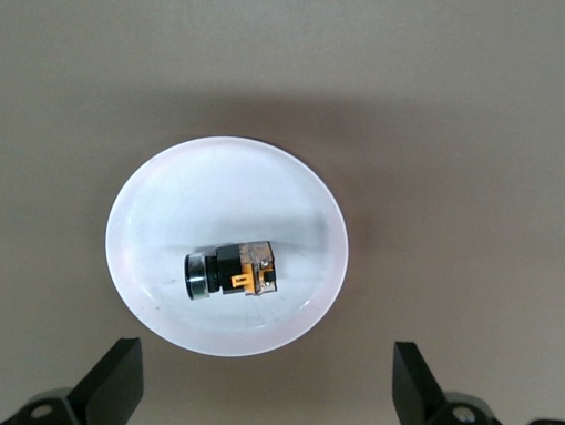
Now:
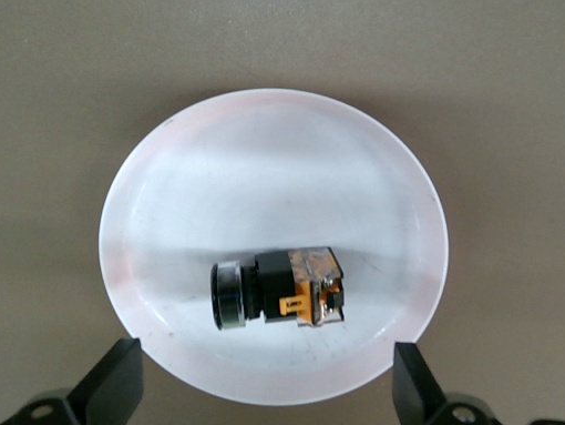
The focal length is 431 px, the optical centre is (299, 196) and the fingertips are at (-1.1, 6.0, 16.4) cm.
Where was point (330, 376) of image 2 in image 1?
[274, 334]
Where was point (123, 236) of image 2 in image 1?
[122, 238]
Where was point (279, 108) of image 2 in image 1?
[229, 147]
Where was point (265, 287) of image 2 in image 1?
[221, 269]
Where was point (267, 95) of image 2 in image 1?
[220, 140]
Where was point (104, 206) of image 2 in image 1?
[109, 218]
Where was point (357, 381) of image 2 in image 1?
[292, 336]
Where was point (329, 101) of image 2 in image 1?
[263, 145]
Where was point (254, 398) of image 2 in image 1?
[219, 351]
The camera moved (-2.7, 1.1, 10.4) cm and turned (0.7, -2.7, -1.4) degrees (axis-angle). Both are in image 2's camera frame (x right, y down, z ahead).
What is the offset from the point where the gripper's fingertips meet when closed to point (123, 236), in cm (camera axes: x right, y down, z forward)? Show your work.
Same point in image 1: (122, 238)
Lens distortion: small, but the parallax is too slight for a reliable depth
Depth by eye: about 23.5 cm
Right of the camera = (x - centre x) * depth / focal length = (123 - 299) * 23.5 / 431 = -9.6 cm
Down from the camera = (y - centre y) * depth / focal length = (236 - 196) * 23.5 / 431 = 2.2 cm
From the fingertips = (right, down, depth) - fingertips = (-9.6, 2.2, 23.5) - (-1.1, 6.0, 16.4) = (-8.5, -3.8, 7.1) cm
Between the fingers? no
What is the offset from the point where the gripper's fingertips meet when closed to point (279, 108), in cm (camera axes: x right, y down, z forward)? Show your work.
Same point in image 1: (229, 147)
Lens distortion: small
Without the rotation = (229, 147) rotated by (-0.7, 2.7, 1.4) degrees = (251, 151)
Parallax in y = 151 - 108 = 43 px
Pixels from centre = 151 - 196 = -45 px
Depth = (focal length * move down - pixels from centre * move ahead) / parallax = (431 * 1.1 - (-45) * 10.4) / 43 = (474.1 - (-468)) / 43 = 942.1 / 43 = 21.9 cm
Right of the camera = (x - centre x) * depth / focal length = (279 - 299) * 21.9 / 431 = -1.0 cm
Down from the camera = (y - centre y) * depth / focal length = (108 - 196) * 21.9 / 431 = -4.5 cm
From the fingertips = (right, down, depth) - fingertips = (-1.0, -4.5, 21.9) - (-1.1, 6.0, 16.4) = (0.1, -10.5, 5.5) cm
Between the fingers? no
